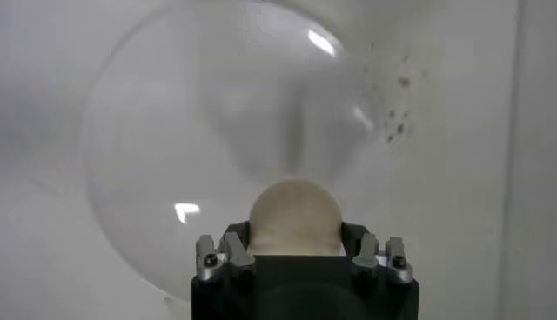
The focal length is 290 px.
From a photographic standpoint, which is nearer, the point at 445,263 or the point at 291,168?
the point at 291,168

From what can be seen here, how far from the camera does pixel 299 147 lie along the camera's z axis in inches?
12.78

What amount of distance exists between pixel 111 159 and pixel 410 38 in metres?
0.36

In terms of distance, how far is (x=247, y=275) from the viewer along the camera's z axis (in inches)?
5.83

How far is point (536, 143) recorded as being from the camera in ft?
1.15

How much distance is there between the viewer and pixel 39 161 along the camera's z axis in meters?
0.29

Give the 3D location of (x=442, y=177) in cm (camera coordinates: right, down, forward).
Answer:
(20.0, 2.1, 35.2)

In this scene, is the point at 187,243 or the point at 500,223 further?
the point at 500,223

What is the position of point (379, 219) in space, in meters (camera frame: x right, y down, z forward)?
(0.117, 0.070, 0.341)

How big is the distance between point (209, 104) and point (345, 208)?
0.20m

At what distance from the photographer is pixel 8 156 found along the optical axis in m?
0.29

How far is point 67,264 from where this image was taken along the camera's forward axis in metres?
0.30

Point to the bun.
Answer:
(294,217)

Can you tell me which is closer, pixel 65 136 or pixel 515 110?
pixel 65 136

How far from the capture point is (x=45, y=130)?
290 millimetres

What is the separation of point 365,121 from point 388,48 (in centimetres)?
9.2

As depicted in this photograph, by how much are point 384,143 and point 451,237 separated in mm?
152

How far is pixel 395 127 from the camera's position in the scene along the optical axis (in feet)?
1.12
